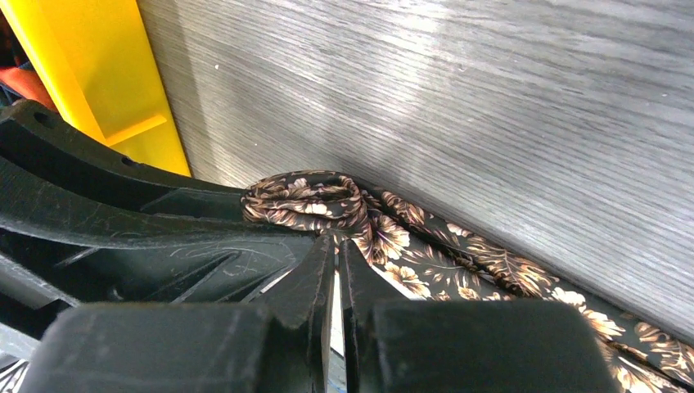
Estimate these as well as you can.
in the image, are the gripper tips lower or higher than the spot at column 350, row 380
higher
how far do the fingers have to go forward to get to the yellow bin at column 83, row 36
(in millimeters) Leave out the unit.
94
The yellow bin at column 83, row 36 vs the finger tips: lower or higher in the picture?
higher
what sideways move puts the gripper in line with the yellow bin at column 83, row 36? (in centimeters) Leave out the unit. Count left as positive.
12.6
